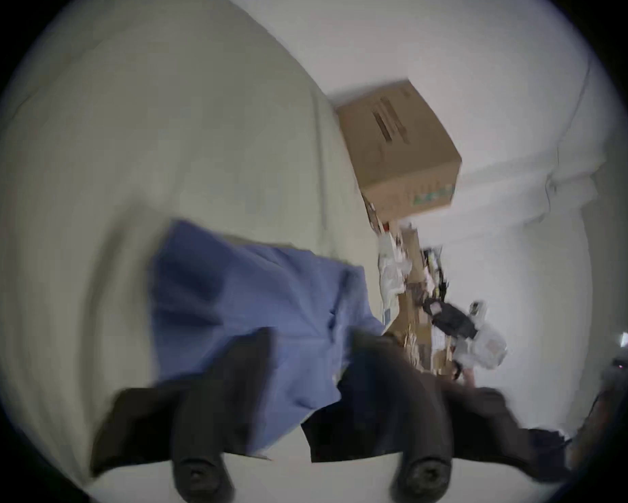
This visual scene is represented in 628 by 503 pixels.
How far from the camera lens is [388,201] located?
2.768 ft

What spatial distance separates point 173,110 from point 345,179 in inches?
23.44

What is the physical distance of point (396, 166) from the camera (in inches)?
31.52

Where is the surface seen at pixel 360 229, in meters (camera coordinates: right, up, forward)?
(0.162, 0.076, 0.662)

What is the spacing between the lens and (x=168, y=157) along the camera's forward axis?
0.390ft

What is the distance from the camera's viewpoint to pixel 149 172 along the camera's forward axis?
104 mm

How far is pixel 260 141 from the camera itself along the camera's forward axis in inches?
9.44

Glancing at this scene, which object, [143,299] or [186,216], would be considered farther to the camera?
[186,216]

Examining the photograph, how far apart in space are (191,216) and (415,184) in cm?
86.1

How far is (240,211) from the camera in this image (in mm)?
187

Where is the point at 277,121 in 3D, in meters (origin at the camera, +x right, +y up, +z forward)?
(-0.065, 0.235, 0.295)

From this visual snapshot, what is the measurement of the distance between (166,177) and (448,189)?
3.201 feet

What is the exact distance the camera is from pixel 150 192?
0.105 m

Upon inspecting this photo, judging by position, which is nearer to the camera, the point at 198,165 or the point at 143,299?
the point at 143,299

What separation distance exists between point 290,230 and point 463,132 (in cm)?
155.6

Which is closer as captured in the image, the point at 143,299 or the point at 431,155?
the point at 143,299

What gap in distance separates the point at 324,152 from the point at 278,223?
0.370 metres

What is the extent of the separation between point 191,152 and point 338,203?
0.398 metres

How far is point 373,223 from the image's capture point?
90.3 cm

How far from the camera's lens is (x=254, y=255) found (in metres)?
0.183

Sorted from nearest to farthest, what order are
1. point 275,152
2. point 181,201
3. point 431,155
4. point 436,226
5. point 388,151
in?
point 181,201 → point 275,152 → point 431,155 → point 388,151 → point 436,226

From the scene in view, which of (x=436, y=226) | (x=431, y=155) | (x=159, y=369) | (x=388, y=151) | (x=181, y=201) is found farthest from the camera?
(x=436, y=226)

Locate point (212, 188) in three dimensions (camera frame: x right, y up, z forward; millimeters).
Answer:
(-95, 59, 159)
